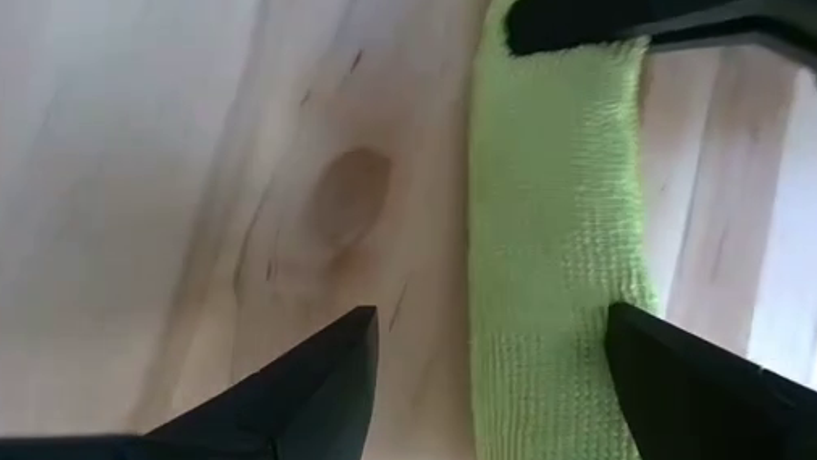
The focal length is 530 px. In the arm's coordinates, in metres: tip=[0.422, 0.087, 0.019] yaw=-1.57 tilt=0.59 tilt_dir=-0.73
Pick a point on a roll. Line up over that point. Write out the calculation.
Roll: at (553, 268)
Where the gripper would land: (441, 316)
Error right in the image ≈ 0.015 m
Error up in the image ≈ 0.013 m
Image right, in the arm's axes = (cos(yaw), sin(yaw)) = (cos(-1.57), sin(-1.57)) = (0.001, -1.000)
Image up, in the arm's axes = (-sin(yaw), cos(yaw)) = (1.000, 0.001)
Move = error right × image right + error up × image up = 0.015 × (0.001, -1.000) + 0.013 × (1.000, 0.001) = (0.013, -0.015) m
New position = tip + move = (0.422, 0.087) + (0.013, -0.015) = (0.435, 0.072) m
Distance to move = √(0.013² + (-0.015)²) = 0.01985 m
Lined up already (within 0.02 m)? 0.01985 < 0.02, so yes
